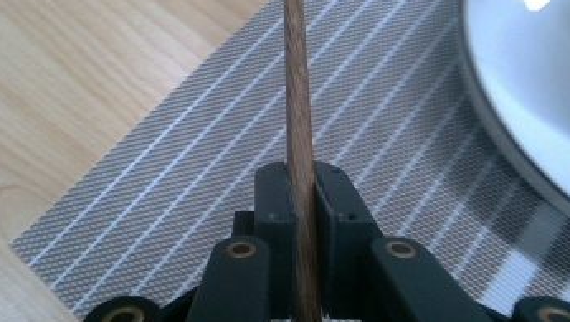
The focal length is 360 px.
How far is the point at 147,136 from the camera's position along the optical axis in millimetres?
154

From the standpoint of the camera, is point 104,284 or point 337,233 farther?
point 104,284

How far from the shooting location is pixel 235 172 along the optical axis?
0.150m

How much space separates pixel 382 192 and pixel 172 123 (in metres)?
0.095

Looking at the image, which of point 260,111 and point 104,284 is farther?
point 260,111

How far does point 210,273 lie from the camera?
0.063m

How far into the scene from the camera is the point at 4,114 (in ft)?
0.506

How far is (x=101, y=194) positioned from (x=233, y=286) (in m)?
0.108

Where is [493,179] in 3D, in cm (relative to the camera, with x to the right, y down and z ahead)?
(8.7, 0.8, 15.5)

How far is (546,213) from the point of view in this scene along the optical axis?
15.1cm

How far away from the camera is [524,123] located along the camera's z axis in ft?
0.508

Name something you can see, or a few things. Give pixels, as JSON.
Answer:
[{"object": "chopstick", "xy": [299, 123]}]

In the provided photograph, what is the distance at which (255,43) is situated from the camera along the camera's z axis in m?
0.172

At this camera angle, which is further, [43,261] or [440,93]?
[440,93]

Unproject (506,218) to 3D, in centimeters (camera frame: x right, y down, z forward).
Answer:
(9.0, 2.4, 15.0)

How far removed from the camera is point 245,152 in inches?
6.04

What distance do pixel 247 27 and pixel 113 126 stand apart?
0.078 m

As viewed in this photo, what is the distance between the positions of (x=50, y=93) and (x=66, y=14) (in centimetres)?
4.5
